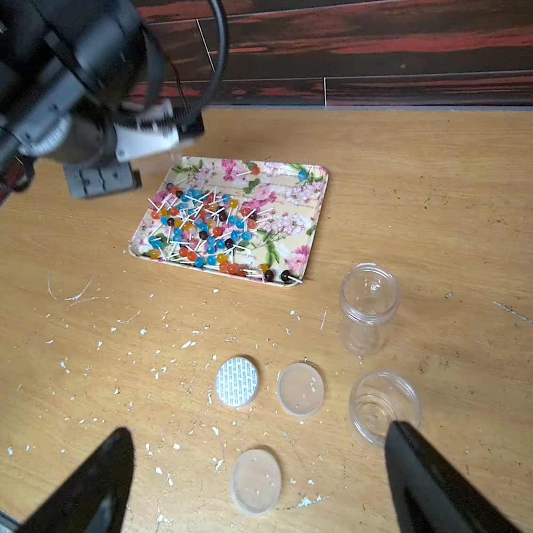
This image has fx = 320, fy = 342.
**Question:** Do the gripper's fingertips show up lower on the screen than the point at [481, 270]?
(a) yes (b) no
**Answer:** a

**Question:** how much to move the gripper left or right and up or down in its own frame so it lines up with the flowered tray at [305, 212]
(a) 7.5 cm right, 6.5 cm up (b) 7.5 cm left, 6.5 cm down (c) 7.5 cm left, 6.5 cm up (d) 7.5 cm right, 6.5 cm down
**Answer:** d

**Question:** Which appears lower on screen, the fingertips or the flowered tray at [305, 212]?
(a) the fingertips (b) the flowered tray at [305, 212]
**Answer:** a

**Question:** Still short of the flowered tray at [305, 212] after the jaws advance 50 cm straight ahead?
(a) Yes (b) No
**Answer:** b

